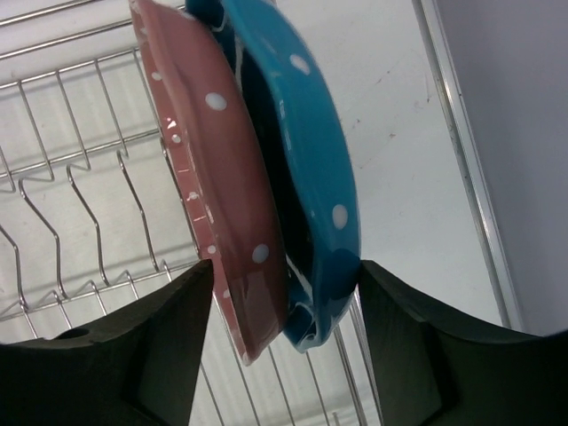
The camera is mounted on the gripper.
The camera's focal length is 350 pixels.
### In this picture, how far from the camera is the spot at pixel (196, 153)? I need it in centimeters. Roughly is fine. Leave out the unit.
11

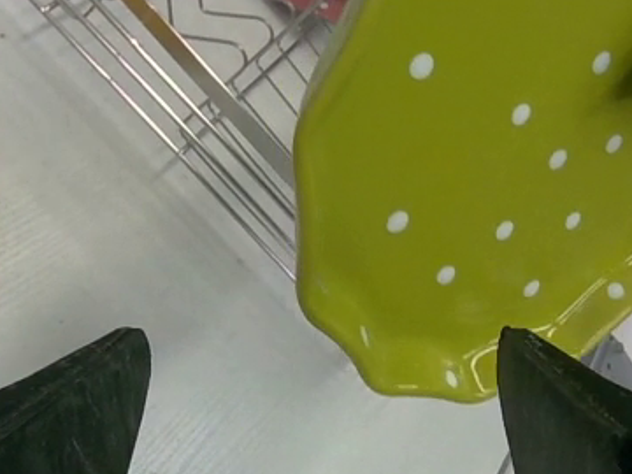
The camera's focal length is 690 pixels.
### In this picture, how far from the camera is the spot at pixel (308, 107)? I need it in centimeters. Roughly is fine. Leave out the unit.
17

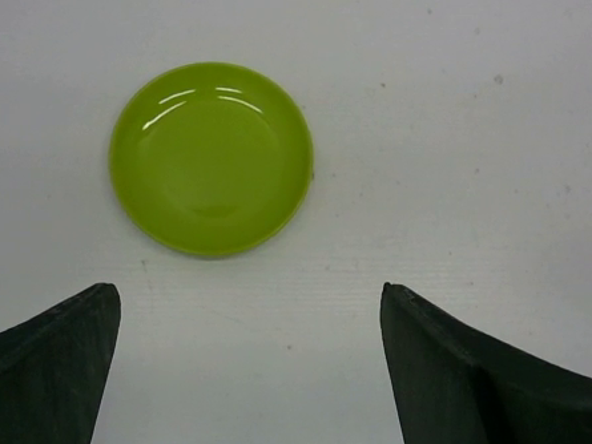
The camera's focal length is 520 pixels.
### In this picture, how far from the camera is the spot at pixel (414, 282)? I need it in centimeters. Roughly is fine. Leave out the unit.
39

